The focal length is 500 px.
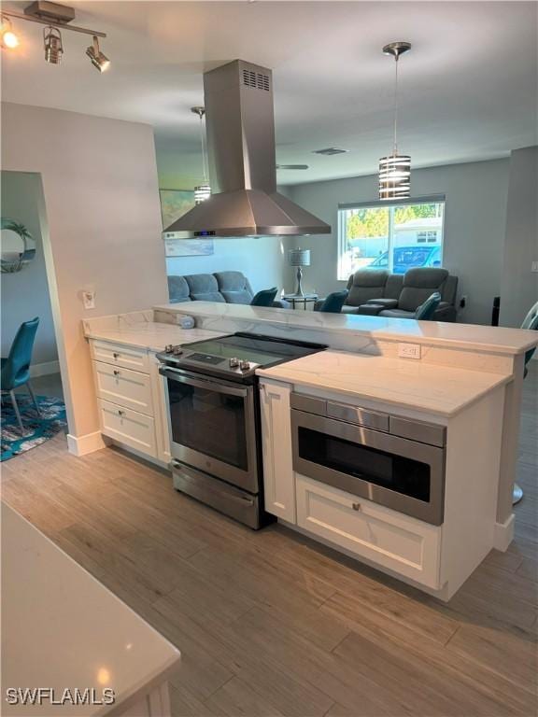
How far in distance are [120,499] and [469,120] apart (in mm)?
4104

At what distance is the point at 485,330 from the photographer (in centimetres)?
267

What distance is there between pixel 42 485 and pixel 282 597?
76.8 inches

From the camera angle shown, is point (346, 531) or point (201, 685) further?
point (346, 531)

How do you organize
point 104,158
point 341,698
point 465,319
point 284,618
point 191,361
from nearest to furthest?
point 341,698
point 284,618
point 191,361
point 104,158
point 465,319

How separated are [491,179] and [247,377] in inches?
245

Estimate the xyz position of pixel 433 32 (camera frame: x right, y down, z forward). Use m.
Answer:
(0.76, -1.51, 2.29)

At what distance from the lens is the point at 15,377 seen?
4.30m

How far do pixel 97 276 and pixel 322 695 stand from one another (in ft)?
10.1

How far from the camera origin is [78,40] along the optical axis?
2.22 metres

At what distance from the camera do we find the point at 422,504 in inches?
77.9

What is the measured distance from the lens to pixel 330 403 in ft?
7.34

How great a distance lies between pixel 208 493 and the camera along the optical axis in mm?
2926

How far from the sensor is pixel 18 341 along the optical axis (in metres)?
4.15

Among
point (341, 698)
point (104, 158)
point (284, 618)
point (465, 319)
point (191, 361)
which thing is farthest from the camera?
point (465, 319)

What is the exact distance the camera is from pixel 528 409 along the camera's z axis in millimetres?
4418

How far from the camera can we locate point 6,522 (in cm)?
123

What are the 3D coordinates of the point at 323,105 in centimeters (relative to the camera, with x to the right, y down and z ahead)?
(39, -182, 357)

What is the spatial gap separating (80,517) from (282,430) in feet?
4.55

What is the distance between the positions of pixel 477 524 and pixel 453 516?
339 millimetres

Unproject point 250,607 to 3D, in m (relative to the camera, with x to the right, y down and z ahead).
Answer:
(-0.08, 1.09, 2.17)

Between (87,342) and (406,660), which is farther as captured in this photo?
(87,342)

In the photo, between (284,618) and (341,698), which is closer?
(341,698)
